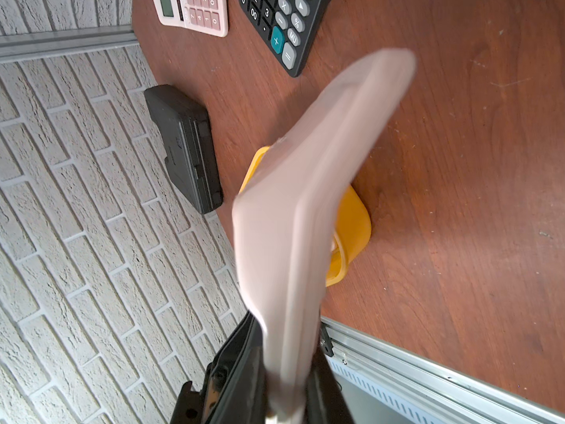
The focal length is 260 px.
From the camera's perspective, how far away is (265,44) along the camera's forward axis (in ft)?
1.045

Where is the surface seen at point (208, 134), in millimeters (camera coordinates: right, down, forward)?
(-148, -145, 532)

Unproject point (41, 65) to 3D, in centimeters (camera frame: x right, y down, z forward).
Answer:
(-57.5, -32.6, 63.8)

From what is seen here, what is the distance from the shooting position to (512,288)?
0.210 meters

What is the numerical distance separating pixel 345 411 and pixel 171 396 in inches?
32.80

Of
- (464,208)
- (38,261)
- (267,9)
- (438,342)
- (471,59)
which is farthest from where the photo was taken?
(38,261)

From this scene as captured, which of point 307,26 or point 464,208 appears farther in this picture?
point 307,26

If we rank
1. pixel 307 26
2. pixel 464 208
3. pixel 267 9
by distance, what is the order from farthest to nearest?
pixel 267 9 → pixel 307 26 → pixel 464 208

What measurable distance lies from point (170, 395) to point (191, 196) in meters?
0.509

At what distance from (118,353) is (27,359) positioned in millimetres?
169

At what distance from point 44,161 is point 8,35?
264mm

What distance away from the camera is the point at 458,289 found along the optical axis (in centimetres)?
24.8

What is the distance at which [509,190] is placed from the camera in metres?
0.186

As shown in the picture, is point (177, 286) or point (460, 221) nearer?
point (460, 221)

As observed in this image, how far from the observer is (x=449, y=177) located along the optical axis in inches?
8.40

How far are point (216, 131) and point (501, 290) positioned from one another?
48.3cm

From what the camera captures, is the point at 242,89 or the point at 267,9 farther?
the point at 242,89

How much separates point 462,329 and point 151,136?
0.794 metres

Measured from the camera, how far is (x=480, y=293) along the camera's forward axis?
23.3cm

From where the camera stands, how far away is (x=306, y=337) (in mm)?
75

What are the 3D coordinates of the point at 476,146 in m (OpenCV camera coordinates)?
(0.142, -0.044, 0.191)

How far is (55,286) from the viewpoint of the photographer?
2.012ft

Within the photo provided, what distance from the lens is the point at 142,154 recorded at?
0.732 m
